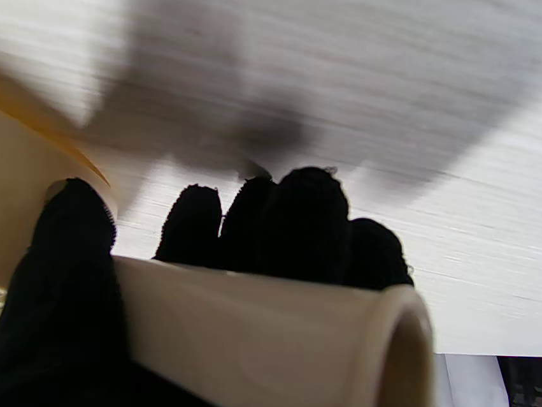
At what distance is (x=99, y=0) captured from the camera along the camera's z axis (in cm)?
7.1

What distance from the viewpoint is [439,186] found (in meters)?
0.12

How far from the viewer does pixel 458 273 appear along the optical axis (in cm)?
20.5

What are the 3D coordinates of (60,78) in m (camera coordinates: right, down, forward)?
(-0.060, -0.036, 0.093)

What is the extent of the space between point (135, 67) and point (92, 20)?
0.048 feet

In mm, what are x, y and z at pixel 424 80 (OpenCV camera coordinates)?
(33, -27, 82)

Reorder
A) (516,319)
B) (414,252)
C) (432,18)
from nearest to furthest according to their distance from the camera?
(432,18), (414,252), (516,319)

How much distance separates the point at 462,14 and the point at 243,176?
0.08 m

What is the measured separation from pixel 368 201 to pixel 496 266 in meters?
0.10

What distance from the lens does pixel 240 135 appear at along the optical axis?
4.28 inches

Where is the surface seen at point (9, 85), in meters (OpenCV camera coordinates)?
(-0.080, -0.036, 0.098)

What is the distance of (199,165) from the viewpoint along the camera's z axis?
12.9 cm

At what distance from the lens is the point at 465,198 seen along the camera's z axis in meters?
0.13

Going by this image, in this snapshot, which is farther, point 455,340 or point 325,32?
point 455,340

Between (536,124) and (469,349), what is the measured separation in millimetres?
530

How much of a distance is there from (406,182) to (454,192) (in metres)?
0.02

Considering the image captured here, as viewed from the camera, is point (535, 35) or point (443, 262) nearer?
point (535, 35)

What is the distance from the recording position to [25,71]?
9.2cm

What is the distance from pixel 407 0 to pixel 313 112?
0.04 m

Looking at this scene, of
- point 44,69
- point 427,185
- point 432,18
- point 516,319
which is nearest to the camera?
point 432,18

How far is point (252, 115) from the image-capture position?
100 millimetres

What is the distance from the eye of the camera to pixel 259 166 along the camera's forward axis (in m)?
0.12

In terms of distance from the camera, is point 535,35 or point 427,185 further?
point 427,185
